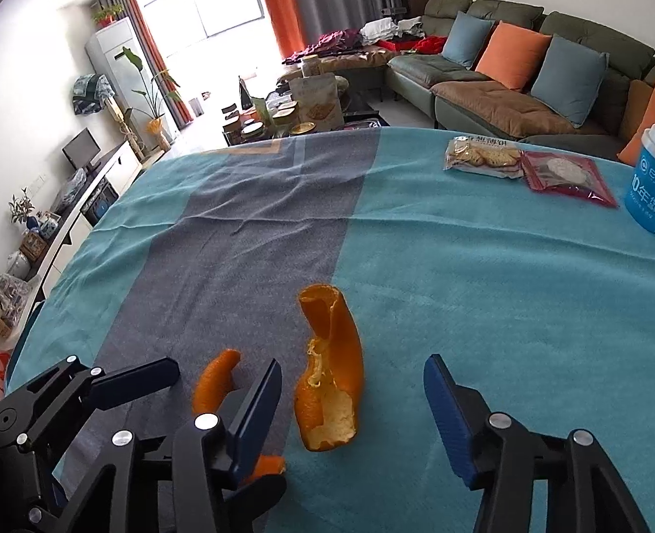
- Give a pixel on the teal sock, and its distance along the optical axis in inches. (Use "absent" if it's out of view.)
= absent
